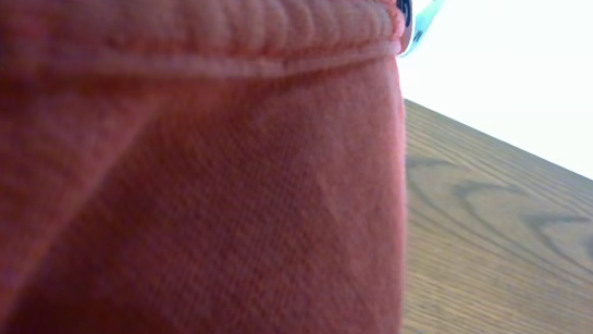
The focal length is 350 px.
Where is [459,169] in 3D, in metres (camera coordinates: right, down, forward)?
(0.207, 0.003, 0.446)

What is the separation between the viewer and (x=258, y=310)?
55 mm

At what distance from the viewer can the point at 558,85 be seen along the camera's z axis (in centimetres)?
37.8

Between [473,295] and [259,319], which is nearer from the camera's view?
[259,319]

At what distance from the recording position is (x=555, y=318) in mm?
408

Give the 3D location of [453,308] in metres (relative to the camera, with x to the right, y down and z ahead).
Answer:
(0.170, 0.154, 0.377)

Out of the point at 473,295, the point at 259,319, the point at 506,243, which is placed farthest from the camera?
the point at 506,243

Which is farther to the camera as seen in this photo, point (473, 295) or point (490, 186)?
point (490, 186)

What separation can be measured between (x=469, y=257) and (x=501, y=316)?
0.234 feet

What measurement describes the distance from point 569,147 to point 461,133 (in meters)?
0.137

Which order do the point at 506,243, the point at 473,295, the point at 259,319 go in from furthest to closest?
1. the point at 506,243
2. the point at 473,295
3. the point at 259,319

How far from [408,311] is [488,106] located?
10.42 inches

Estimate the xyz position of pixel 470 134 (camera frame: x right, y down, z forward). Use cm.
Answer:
(23.3, -4.3, 47.2)

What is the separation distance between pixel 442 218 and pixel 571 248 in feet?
0.639

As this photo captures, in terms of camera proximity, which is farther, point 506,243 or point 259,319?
point 506,243

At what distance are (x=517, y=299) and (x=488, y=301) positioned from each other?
43 millimetres

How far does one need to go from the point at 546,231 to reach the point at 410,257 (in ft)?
0.685

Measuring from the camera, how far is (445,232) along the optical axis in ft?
1.338

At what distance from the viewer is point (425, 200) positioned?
416 millimetres

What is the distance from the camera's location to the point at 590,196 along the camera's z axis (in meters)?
0.492

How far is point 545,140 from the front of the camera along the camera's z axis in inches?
18.02

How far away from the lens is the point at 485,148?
0.471 m

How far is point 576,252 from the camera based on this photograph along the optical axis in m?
0.450
